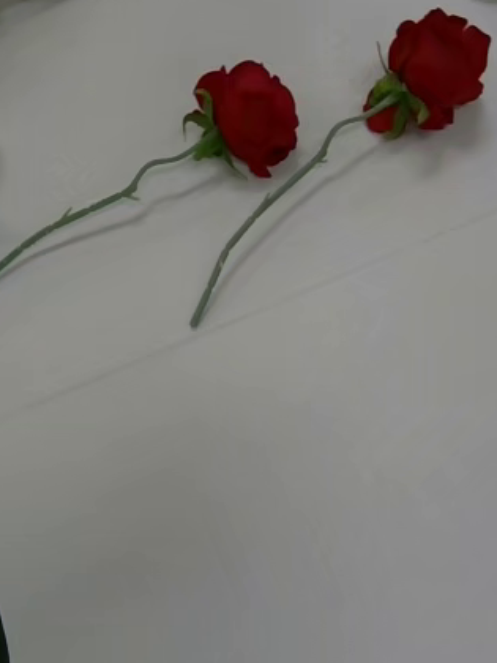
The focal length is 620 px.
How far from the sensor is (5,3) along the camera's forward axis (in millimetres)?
665

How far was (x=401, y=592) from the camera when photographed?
36.9 centimetres

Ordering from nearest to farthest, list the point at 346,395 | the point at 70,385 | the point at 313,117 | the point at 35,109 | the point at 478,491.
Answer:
the point at 478,491, the point at 346,395, the point at 70,385, the point at 313,117, the point at 35,109

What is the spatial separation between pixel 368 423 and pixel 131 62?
41.4cm

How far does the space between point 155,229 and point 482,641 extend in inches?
14.45

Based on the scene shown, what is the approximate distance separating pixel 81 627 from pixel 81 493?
0.084 m

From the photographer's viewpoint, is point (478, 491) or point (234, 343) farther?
point (234, 343)

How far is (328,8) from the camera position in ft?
1.848

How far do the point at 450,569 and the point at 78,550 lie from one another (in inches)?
9.41

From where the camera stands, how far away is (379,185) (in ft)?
1.571

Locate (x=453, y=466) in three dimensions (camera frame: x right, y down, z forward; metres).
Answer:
(0.129, 0.085, 0.389)

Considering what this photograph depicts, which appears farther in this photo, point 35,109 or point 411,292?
point 35,109

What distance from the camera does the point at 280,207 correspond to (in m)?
0.490

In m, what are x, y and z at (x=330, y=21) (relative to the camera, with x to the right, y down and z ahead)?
(0.076, -0.286, 0.557)

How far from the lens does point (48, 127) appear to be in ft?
1.897

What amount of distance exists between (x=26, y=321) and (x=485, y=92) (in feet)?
1.361

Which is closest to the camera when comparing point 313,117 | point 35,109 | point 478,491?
point 478,491

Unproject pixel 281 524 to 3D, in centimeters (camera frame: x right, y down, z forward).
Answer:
(2.1, 12.3, 39.9)

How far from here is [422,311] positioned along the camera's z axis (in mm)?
433

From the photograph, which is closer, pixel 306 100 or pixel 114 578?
pixel 114 578

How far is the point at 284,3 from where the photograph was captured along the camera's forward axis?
57.8cm

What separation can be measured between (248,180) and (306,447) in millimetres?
224

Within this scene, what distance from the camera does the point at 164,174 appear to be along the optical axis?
0.527 metres
